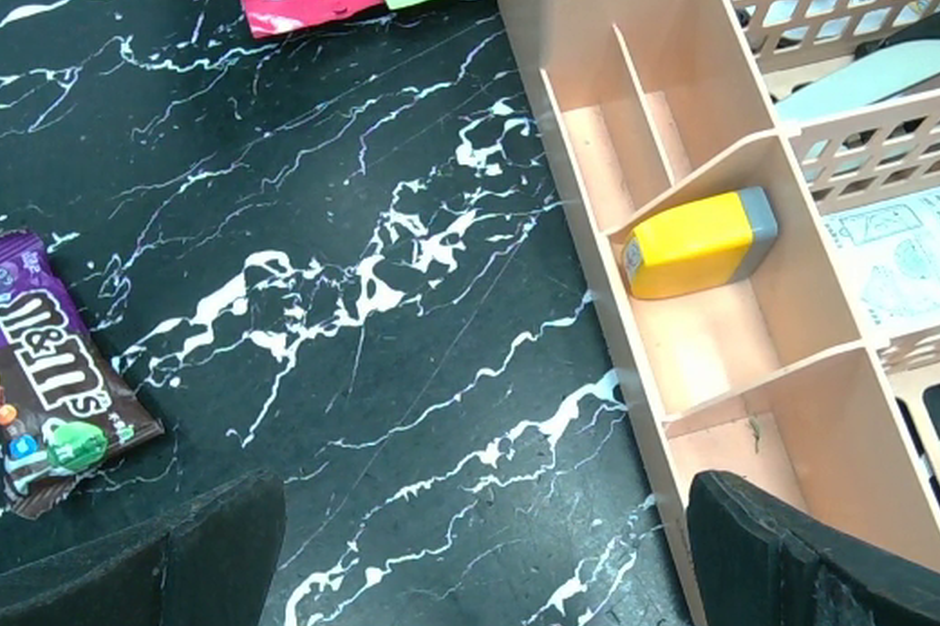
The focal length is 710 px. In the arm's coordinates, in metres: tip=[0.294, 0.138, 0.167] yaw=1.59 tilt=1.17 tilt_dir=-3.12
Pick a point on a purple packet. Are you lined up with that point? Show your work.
Purple packet: at (67, 415)
Going straight down, the gripper lands at: (498, 549)
Offset right in the picture ≈ -0.170 m
Offset up in the picture ≈ 0.050 m
Picture right, in the arm's axes = (cos(yaw), sin(yaw)) = (cos(1.59), sin(1.59)) = (-0.019, 1.000)
Picture up, in the arm's axes = (-sin(yaw), cos(yaw)) = (-1.000, -0.019)
Move = offset right × picture right + offset up × picture up = -0.170 × (-0.019, 1.000) + 0.050 × (-1.000, -0.019) = (-0.047, -0.171) m
Goal = tip + move = (0.294, 0.138) + (-0.047, -0.171) = (0.247, -0.033) m
Length of the move = √((-0.047)² + (-0.171)²) = 0.177 m
Lined up (within 0.02 m)? 0.177 ≥ 0.02, so no
